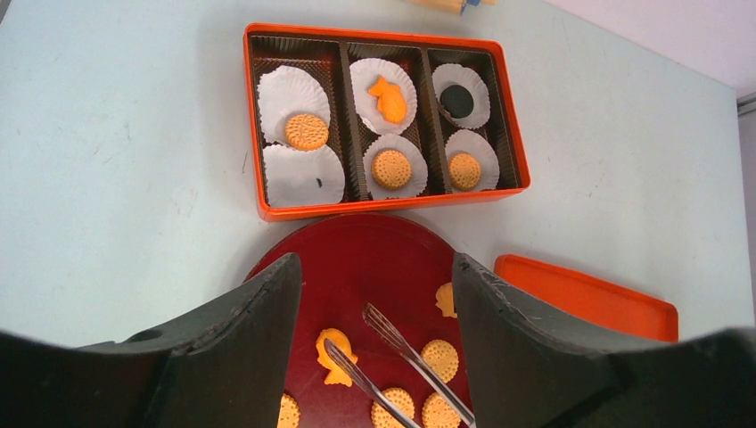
Work out how far left or right the fish cookie near 337,338 is from the claw. Report lengths in mm. Roughly is fine. -> left 43 mm
tcp to the fish cookie near 337,338 along the approach axis, how far
Report lengths in mm. Roughly is fine. -> about 75 mm
